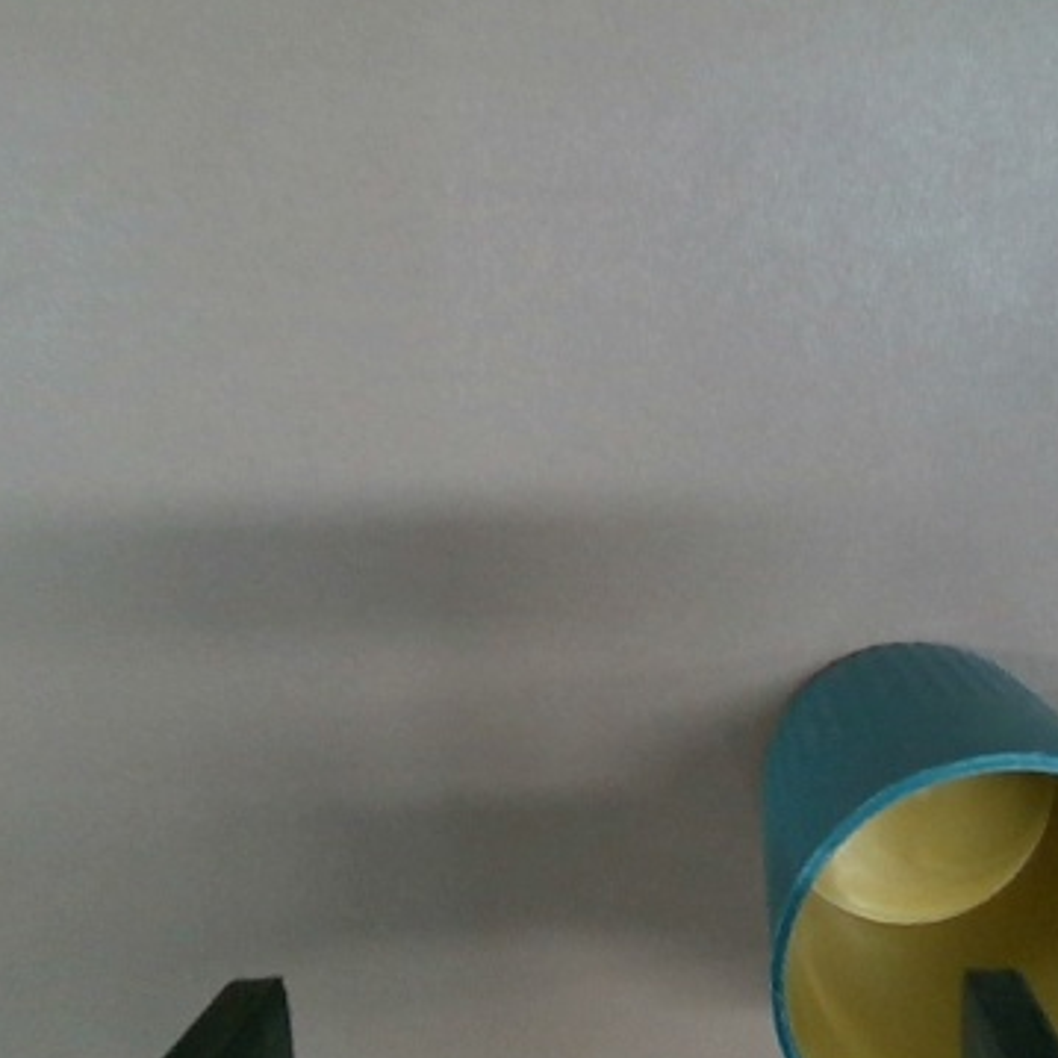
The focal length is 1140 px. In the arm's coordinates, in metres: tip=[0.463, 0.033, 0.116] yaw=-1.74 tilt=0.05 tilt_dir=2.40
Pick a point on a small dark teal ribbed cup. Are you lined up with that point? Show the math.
Small dark teal ribbed cup: at (1009, 915)
Going straight down, the gripper lands at: (667, 744)
Gap right in the image ≈ 0.080 m
Gap up in the image ≈ -0.036 m
Image right, in the arm's axes = (cos(yaw), sin(yaw)) = (cos(-1.74), sin(-1.74)) = (-0.168, -0.986)
Image up, in the arm's axes = (-sin(yaw), cos(yaw)) = (0.986, -0.168)
Move = gap right × image right + gap up × image up = 0.080 × (-0.168, -0.986) + (-0.036) × (0.986, -0.168) = (-0.049, -0.073) m
New position = tip + move = (0.463, 0.033) + (-0.049, -0.073) = (0.414, -0.040) m
Distance to move = √((-0.049)² + (-0.073)²) = 0.088 m
Lined up (within 0.02 m)? 0.088 ≥ 0.02, so no
